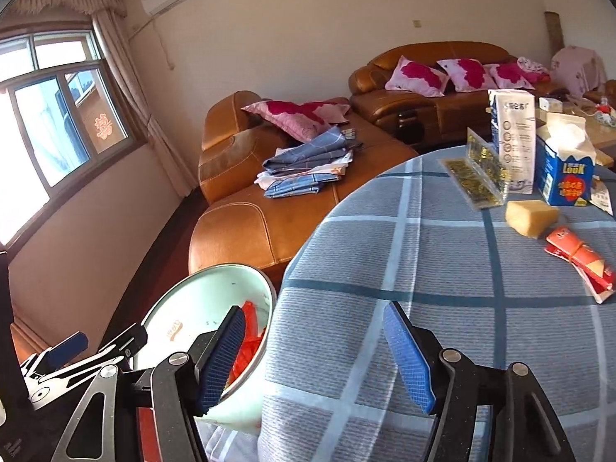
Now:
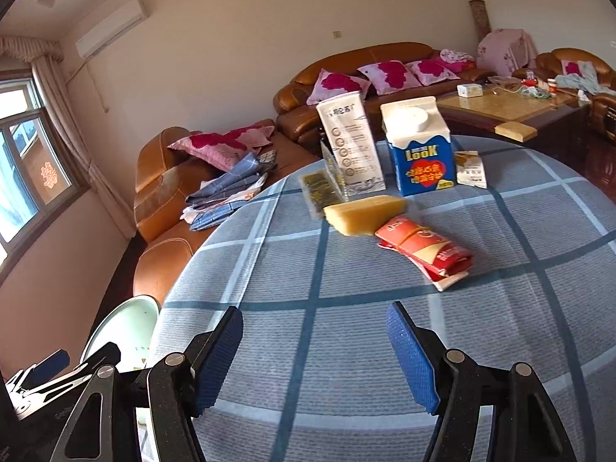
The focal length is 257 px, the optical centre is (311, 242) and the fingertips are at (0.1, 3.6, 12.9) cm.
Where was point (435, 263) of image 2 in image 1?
[604, 277]
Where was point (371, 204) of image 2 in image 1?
[543, 208]
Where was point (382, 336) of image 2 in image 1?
[564, 340]
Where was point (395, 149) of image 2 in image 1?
[557, 159]
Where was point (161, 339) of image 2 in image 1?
[293, 329]
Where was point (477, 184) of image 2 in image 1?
[606, 209]
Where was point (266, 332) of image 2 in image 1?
[456, 331]
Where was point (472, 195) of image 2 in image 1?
[603, 218]
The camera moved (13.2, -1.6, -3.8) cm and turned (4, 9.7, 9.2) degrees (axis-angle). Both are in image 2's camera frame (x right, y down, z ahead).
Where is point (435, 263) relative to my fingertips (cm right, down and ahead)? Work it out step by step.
In image 1: (604, 277)
Lens distortion: too large to triangulate
Depth ≈ 17.7 cm
Right of the camera ≈ 9.3 cm
Down from the camera ≈ 1.6 cm
From the fingertips = (right, down, depth) − fingertips = (9.3, 1.6, 17.7) − (0.1, 3.6, 12.9) = (9.2, -2.0, 4.8) cm
Is that point where the fingertips would close? no
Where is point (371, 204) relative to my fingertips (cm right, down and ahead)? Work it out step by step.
In image 1: (543, 208)
Lens distortion: too large to triangulate
Depth ≈ 25.4 cm
Right of the camera ≈ 6.1 cm
Down from the camera ≈ -3.9 cm
From the fingertips = (right, down, depth) − fingertips = (6.1, -3.9, 25.4) − (0.1, 3.6, 12.9) = (6.0, -7.5, 12.5) cm
Is that point where the fingertips would close? no
